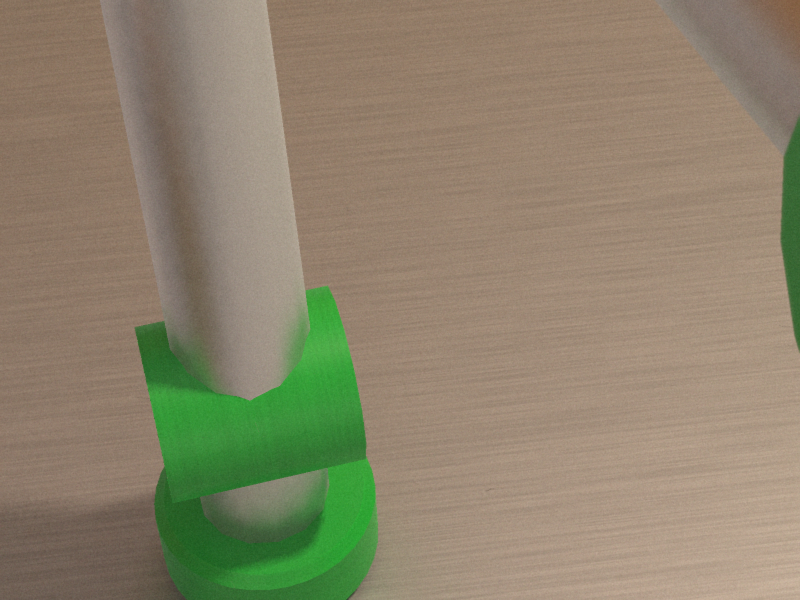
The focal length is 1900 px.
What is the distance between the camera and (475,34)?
900 mm

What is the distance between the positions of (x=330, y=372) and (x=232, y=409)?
0.112ft

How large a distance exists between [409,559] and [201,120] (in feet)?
0.76

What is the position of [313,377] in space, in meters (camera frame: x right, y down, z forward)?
(-0.028, 0.025, 0.621)

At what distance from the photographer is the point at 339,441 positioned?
63.0 cm

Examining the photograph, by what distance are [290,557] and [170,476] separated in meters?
0.07

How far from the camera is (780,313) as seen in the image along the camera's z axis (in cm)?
78.3

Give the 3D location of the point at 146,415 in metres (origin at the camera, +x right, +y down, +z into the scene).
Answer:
(-0.101, 0.046, 0.759)

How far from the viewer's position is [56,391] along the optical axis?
0.77 meters

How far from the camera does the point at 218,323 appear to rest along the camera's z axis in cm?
59.6

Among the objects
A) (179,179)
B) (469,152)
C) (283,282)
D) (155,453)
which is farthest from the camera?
(469,152)

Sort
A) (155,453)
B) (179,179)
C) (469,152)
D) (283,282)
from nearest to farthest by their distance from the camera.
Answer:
(179,179) < (283,282) < (155,453) < (469,152)

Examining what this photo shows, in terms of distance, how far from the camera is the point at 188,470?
0.62 meters

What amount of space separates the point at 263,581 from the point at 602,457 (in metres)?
0.15

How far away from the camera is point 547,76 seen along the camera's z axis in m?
0.88

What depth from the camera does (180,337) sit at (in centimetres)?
60.8

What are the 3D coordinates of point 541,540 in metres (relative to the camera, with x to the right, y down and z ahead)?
(0.053, 0.091, 0.715)

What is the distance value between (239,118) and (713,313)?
11.80 inches

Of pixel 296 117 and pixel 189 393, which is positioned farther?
pixel 296 117

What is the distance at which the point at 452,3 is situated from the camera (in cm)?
91.5

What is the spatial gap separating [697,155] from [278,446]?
0.30m

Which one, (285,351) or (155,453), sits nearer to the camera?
(285,351)
